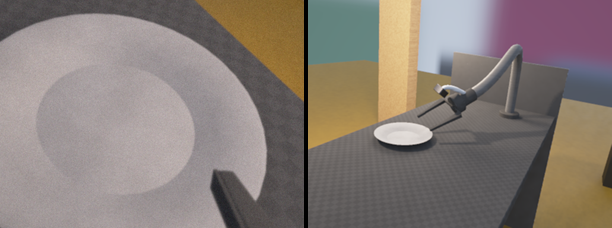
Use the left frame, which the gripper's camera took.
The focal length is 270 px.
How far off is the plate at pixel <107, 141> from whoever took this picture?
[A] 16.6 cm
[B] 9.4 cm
[A]
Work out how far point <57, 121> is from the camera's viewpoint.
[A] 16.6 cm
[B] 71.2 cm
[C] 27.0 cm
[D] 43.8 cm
[A]
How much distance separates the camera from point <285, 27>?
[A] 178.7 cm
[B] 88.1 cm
[A]
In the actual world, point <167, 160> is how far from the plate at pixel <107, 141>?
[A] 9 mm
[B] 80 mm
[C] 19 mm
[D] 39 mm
[D]
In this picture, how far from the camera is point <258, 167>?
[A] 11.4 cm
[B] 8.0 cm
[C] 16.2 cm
[C]
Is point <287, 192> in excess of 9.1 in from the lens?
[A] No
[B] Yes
[A]
